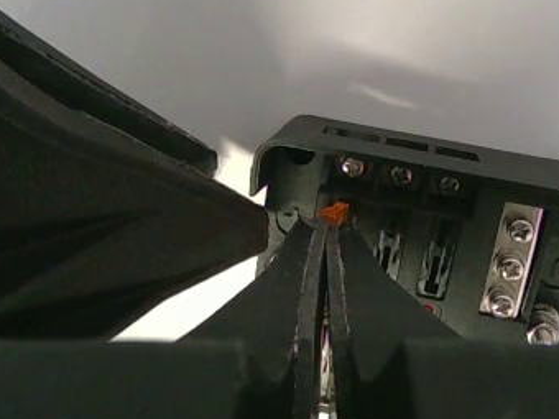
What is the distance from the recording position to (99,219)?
13.1 cm

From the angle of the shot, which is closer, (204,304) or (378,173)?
(378,173)

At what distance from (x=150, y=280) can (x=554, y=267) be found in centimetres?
9.8

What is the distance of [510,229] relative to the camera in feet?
0.505

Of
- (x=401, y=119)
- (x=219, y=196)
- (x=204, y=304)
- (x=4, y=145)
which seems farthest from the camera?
(x=204, y=304)

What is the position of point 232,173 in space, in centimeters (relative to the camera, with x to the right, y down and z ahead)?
(-1.3, -1.1, 18.8)

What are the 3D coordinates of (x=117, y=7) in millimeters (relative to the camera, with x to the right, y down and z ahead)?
(-44, -56, 178)

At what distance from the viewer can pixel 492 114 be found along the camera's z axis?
165 millimetres

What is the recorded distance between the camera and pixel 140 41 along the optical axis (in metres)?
0.180

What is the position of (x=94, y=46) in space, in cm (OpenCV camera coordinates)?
(-5.2, -4.6, 18.3)

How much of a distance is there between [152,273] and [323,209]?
4.4 cm

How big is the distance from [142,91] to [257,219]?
0.182ft

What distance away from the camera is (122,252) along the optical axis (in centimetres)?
13.8

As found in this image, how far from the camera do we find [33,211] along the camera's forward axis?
12.2 centimetres

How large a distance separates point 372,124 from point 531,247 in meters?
0.052

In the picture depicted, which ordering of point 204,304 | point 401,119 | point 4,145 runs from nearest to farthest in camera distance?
point 4,145 → point 401,119 → point 204,304

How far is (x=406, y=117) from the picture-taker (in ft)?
0.559

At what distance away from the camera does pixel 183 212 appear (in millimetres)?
143

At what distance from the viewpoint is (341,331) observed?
84mm

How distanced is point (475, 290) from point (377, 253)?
0.087 ft

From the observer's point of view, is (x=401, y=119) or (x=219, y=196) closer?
(x=219, y=196)

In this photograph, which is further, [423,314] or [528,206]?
[528,206]
